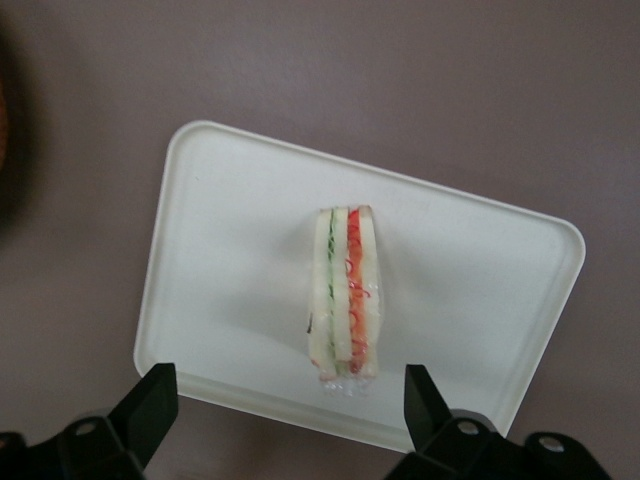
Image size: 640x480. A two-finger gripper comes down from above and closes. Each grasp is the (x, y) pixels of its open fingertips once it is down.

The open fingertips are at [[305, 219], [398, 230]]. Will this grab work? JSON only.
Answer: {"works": false, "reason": "slips"}

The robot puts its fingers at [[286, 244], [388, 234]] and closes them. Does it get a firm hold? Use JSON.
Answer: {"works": false, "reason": "slips"}

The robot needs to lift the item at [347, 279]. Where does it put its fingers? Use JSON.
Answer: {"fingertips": [[299, 295], [392, 298]]}

